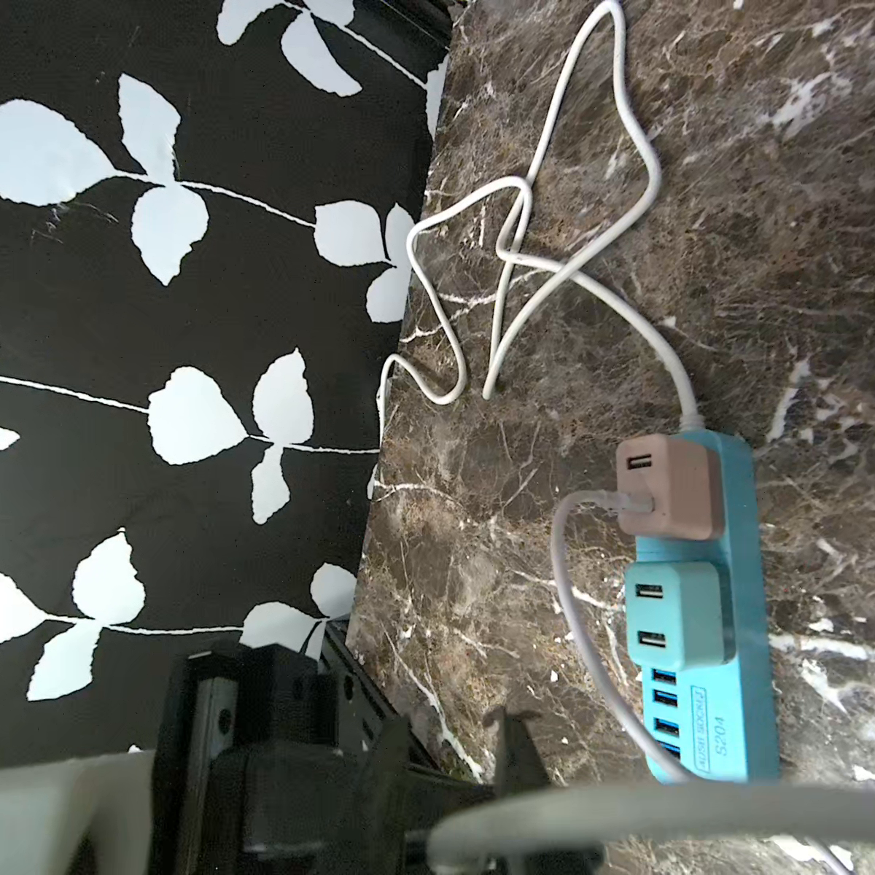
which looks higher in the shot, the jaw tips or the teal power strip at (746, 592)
The teal power strip at (746, 592) is higher in the shot.
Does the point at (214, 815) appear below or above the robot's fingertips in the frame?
In the frame, the point at (214, 815) is below the robot's fingertips.
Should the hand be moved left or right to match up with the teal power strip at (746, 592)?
That's right.
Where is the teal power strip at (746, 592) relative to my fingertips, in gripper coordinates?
Go 13.7 centimetres right, 6.8 centimetres down and 11.4 centimetres forward.
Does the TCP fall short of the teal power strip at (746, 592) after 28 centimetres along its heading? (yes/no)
no
